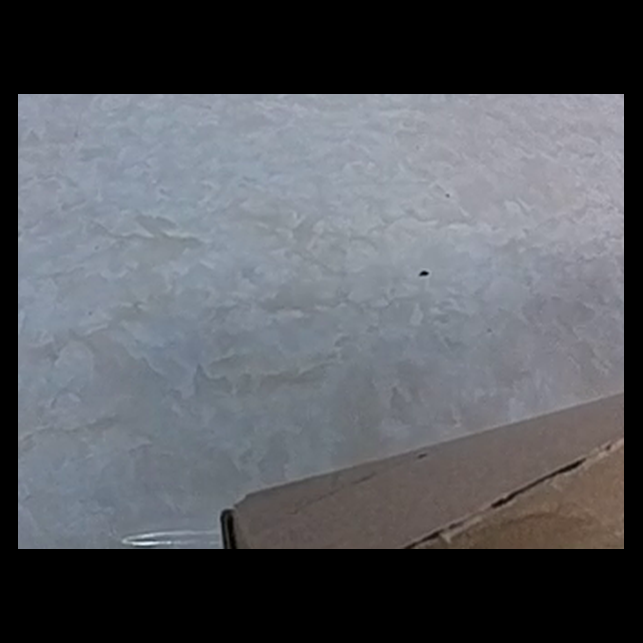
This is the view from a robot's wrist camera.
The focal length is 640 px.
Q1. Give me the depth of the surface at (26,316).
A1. Along the camera's viewing axis, the surface at (26,316) is 35.3 cm out.

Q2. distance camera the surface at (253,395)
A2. Looking through the camera, the surface at (253,395) is about 34.6 cm away.

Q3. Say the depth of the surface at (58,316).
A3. From the look of it, the surface at (58,316) is 35.7 cm from the camera.

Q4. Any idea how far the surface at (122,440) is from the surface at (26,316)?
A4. A string stretched from the surface at (122,440) to the surface at (26,316) would measure 10.3 cm.

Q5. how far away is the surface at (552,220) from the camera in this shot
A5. The surface at (552,220) sits 47.0 cm from the camera.

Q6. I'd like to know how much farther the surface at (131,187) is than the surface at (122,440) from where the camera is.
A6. The range offset of the surface at (131,187) beyond the surface at (122,440) is 10.8 cm.

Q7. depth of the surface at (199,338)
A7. The camera sees the surface at (199,338) at a depth of 36.1 cm.

